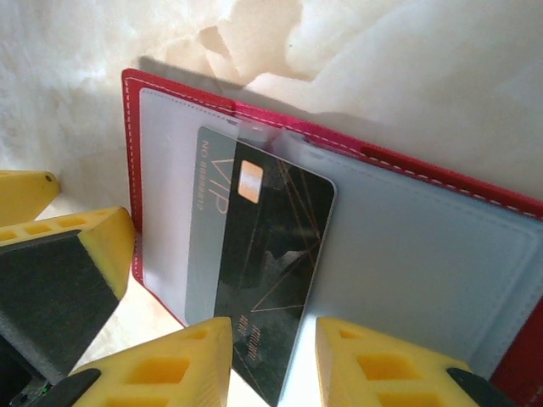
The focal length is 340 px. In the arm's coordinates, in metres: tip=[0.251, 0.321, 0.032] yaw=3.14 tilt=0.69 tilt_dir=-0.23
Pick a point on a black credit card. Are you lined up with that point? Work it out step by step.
Black credit card: pixel (263, 254)
Spot straight below the gripper: (296, 314)
Offset right in the image ≈ -0.013 m
Offset up in the image ≈ 0.016 m
Image right, in the arm's axes = (cos(yaw), sin(yaw)) = (cos(3.14), sin(3.14)) = (-1.000, 0.002)
Image up, in the arm's axes = (-sin(yaw), cos(yaw)) = (-0.002, -1.000)
Move = offset right × image right + offset up × image up = -0.013 × (-1.000, 0.002) + 0.016 × (-0.002, -1.000) = (0.013, -0.016) m
Goal = tip + move = (0.251, 0.321) + (0.013, -0.016) = (0.264, 0.305) m
Distance to move = √(0.013² + (-0.016)²) = 0.021 m
Lined up (within 0.02 m)? 0.021 ≥ 0.02, so no
